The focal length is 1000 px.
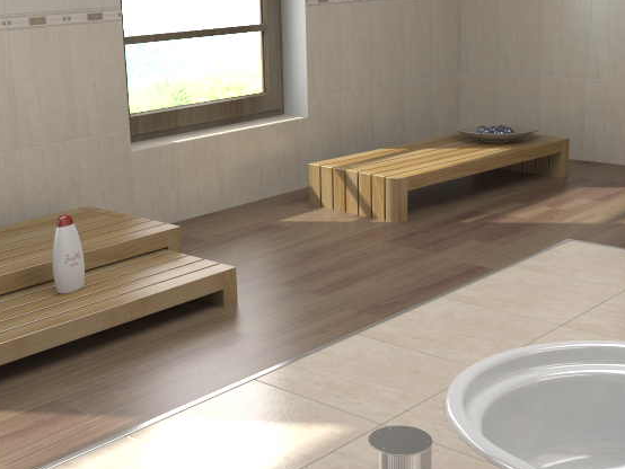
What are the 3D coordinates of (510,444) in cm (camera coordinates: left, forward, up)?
(-62, 315, -66)

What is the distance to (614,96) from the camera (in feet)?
19.8

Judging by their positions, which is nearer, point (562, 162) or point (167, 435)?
point (167, 435)

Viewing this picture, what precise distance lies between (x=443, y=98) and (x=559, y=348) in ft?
11.8

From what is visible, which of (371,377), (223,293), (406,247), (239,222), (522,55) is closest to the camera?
(371,377)

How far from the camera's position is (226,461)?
2.55 metres

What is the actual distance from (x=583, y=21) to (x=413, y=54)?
102 centimetres

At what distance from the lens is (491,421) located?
9.93ft

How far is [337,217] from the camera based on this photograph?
16.5ft

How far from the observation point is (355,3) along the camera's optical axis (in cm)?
579

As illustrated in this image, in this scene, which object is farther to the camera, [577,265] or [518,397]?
[577,265]

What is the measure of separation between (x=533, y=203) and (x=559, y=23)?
60.1 inches

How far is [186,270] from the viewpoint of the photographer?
3.72 meters

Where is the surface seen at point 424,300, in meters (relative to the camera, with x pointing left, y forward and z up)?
(-0.42, 3.75, -0.25)

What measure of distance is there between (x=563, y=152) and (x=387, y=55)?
1.20 meters

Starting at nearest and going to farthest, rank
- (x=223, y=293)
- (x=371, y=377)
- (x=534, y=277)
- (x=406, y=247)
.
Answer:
(x=371, y=377) → (x=223, y=293) → (x=534, y=277) → (x=406, y=247)

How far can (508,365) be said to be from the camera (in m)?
3.16

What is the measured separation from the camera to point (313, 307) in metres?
3.71

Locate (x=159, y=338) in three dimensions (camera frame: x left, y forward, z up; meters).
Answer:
(0.53, 3.42, -0.36)

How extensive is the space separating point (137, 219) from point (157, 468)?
1805mm

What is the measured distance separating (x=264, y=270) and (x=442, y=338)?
3.42ft

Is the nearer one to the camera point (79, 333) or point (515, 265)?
point (79, 333)

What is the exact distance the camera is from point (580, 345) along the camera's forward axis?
3242mm
